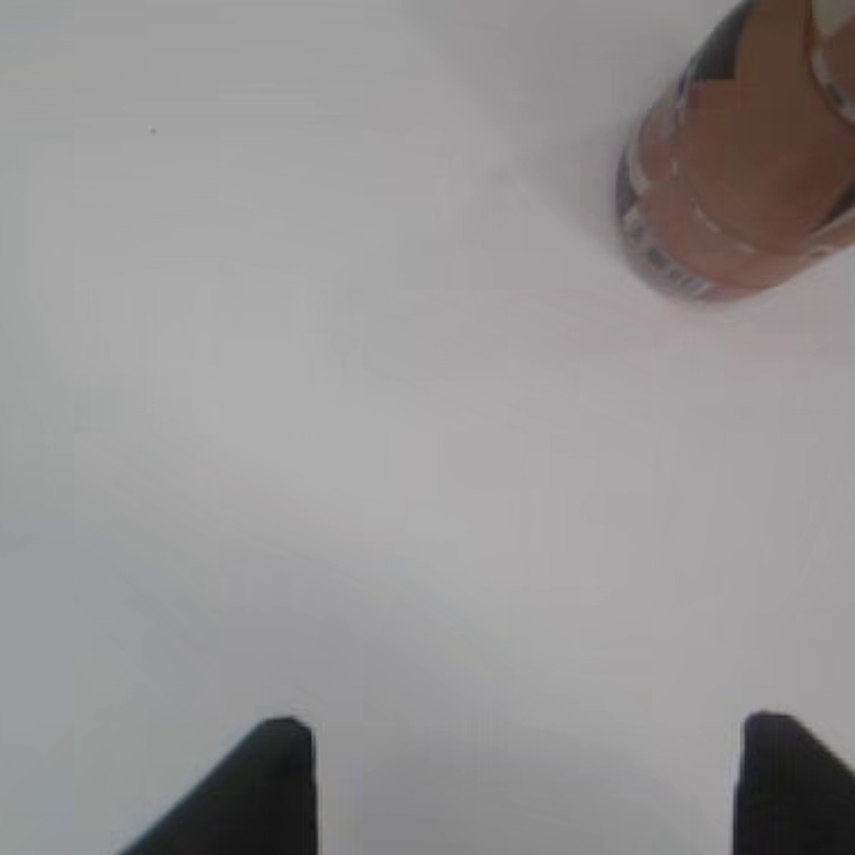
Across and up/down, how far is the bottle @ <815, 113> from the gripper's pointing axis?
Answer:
5.3 cm right, then 6.6 cm up
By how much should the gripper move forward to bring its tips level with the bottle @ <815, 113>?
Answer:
11.7 cm
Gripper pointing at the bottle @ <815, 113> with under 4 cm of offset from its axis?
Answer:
Nope
